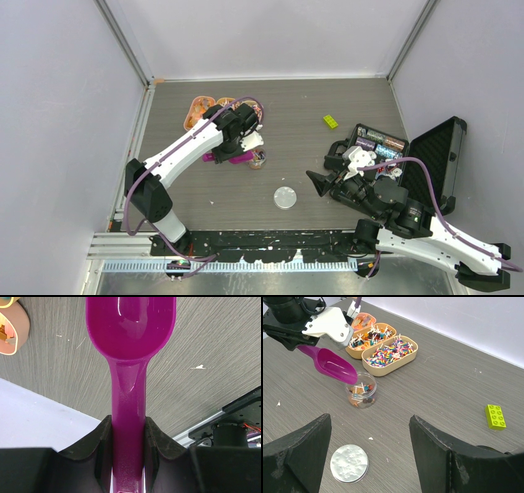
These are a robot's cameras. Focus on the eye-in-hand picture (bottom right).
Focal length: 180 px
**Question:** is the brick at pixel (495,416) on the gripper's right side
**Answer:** yes

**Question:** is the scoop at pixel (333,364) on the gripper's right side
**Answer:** no

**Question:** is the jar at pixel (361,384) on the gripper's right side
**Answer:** no

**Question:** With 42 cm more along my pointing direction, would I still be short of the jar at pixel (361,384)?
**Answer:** no

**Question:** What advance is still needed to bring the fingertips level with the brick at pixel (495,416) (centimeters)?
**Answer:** 16.2 cm ahead.

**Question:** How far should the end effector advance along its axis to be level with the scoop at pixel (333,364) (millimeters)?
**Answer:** The scoop at pixel (333,364): 257 mm.

